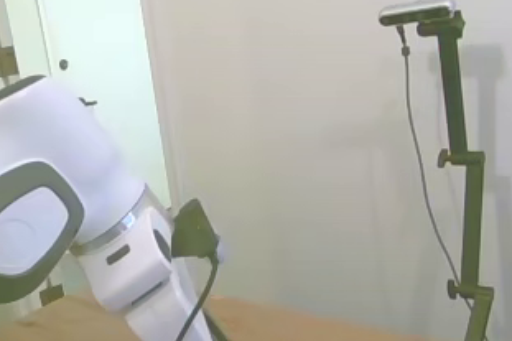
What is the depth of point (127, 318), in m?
0.500
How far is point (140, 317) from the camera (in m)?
0.498
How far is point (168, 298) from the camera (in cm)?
49.6
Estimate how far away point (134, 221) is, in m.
0.526
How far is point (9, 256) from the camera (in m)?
0.452
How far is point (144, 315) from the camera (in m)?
0.497
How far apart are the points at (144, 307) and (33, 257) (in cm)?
9.3
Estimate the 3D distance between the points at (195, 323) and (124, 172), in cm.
13.6
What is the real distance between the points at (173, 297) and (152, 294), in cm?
1.7
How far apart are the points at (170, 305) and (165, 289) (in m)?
0.013
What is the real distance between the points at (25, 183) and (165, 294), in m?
0.133
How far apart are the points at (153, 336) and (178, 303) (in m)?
0.033
